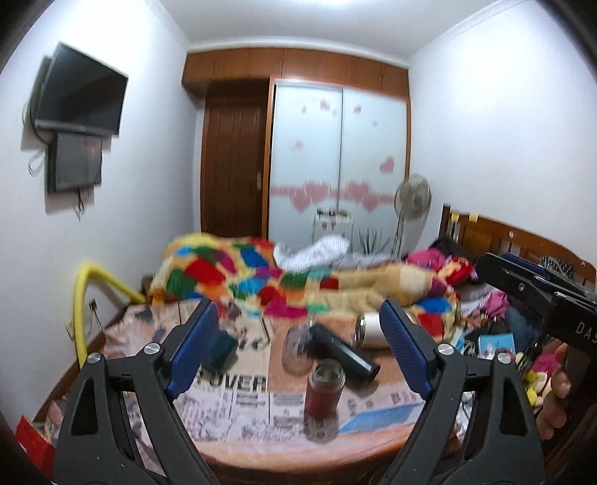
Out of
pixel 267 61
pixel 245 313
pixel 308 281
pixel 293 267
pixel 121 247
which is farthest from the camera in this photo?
pixel 267 61

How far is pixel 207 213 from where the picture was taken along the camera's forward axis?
291.0 cm

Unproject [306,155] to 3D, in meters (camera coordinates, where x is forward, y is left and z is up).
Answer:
(2.227, -0.073, 0.863)

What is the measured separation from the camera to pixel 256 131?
2.675 metres

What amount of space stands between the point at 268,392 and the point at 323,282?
2.105ft

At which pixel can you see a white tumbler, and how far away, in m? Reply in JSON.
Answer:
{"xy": [369, 328], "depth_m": 0.488}

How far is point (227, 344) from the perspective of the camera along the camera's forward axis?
17.30 inches

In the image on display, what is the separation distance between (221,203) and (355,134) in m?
1.880

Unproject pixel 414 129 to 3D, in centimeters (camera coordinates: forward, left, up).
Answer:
(209.3, -127.1, 123.1)

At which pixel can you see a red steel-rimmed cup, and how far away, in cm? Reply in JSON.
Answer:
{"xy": [324, 387], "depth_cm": 29.6}

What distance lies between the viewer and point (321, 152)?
87.58 inches

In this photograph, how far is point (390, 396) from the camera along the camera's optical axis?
365mm

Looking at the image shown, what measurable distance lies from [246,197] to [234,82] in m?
1.465

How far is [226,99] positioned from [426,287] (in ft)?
10.089

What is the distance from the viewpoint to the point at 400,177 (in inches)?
91.33

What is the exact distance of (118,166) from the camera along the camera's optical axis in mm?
1177

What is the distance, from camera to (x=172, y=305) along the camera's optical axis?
78.2cm

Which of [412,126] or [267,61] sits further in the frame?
[412,126]

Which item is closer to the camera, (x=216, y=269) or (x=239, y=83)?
(x=216, y=269)

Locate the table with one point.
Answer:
(298, 444)
